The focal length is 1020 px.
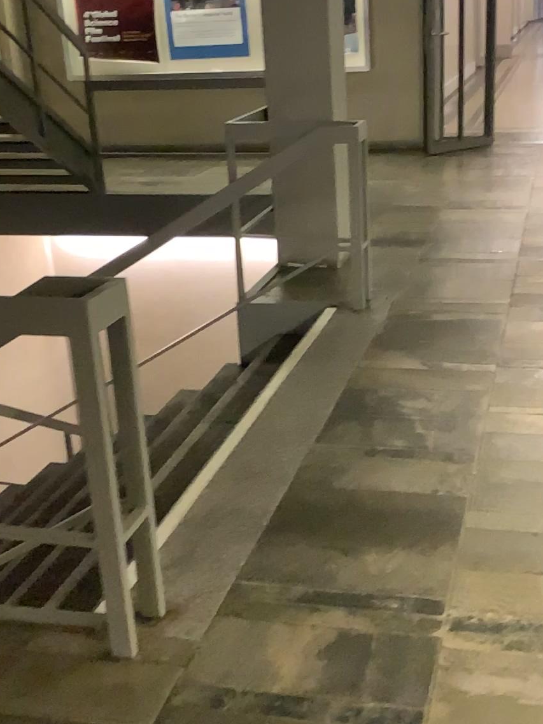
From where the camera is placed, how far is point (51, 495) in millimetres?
4301

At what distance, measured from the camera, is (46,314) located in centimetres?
230

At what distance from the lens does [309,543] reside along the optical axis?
9.73 ft

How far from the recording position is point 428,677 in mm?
2330

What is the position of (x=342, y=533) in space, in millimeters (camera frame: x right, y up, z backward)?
(211, -511, -3003)

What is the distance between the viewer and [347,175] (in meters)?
4.88

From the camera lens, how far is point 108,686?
237cm

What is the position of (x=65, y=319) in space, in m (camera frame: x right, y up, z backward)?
(-0.46, 0.10, -2.30)

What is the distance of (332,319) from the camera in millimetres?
4956

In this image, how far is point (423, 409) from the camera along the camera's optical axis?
3.86 m

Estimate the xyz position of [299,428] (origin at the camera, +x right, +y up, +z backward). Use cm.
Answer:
(10, -25, -377)

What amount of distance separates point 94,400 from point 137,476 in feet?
0.76

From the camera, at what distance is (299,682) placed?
7.71ft
